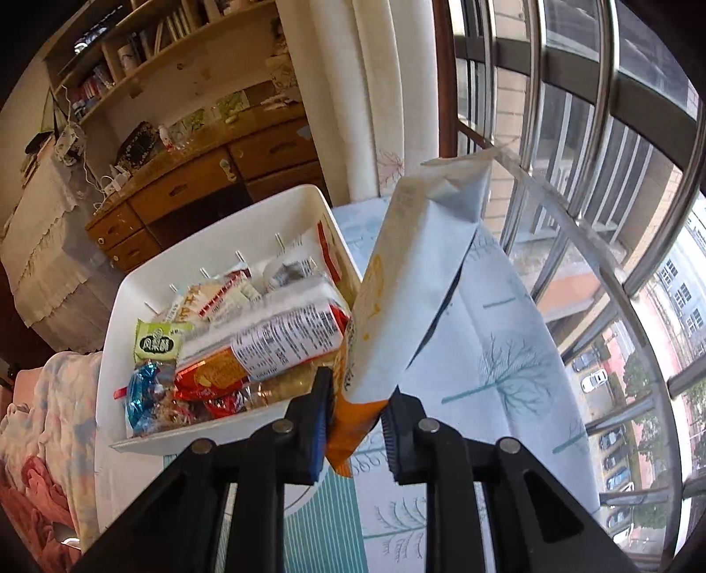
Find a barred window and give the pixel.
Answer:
[618,221]

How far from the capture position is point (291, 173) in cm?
81.1

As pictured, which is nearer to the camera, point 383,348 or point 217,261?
point 383,348

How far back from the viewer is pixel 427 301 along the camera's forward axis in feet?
0.23

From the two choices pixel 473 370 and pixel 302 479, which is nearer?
pixel 302 479

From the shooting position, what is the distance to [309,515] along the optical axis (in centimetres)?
18.3

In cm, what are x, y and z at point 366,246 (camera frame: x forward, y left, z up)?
(34.9, -1.6, 7.5)

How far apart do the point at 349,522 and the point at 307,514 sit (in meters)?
0.04

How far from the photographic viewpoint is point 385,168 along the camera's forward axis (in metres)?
0.36

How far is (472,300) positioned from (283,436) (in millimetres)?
258

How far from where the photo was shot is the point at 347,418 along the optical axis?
91mm

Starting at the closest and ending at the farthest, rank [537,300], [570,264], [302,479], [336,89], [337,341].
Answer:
[302,479] → [337,341] → [336,89] → [537,300] → [570,264]

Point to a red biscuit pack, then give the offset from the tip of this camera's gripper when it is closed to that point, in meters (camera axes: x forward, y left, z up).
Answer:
(265, 347), offset (0.057, 0.065, 0.004)

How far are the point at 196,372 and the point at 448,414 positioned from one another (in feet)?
0.71

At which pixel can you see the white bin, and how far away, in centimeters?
(132, 282), 29.6 centimeters

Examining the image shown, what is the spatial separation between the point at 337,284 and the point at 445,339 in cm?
12.0

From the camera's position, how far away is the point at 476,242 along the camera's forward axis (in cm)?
32.1

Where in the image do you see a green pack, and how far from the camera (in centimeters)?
[159,344], 22.2 centimeters

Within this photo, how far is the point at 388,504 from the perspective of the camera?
181mm

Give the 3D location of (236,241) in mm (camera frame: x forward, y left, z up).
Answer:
(325, 154, 82)

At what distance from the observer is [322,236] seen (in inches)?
11.74
